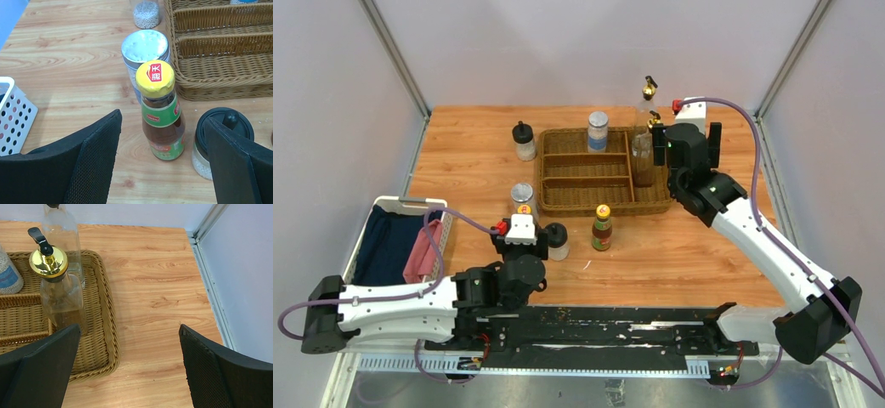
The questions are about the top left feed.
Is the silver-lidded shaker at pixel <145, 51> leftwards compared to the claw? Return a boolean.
true
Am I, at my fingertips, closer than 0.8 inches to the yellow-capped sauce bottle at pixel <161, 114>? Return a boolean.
false
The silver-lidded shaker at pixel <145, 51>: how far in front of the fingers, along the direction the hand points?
about 4.3 inches
